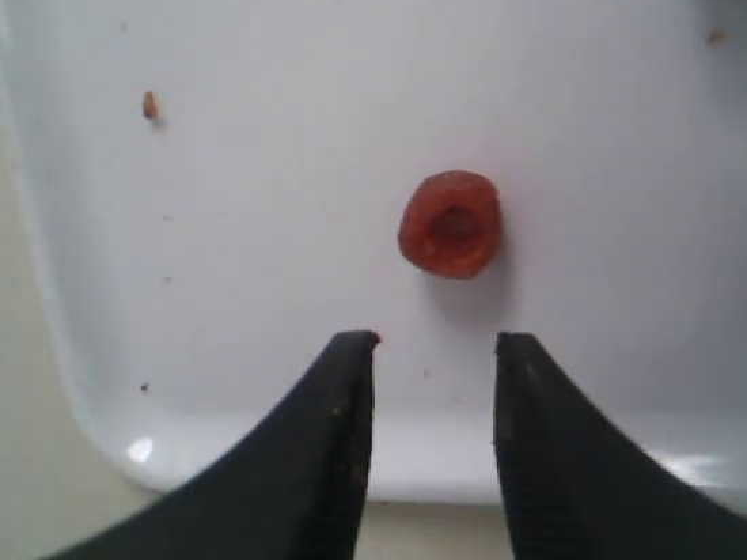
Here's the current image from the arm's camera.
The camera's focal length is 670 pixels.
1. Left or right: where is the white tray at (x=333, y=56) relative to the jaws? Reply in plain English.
Should be left.
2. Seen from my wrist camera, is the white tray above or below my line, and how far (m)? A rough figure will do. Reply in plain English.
Around 0.05m up, I think.
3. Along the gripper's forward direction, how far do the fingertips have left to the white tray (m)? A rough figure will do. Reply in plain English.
Looks like 0.07m.
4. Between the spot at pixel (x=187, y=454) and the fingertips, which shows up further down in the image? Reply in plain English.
The spot at pixel (x=187, y=454) is further down in the image.
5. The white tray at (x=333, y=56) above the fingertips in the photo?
Yes.
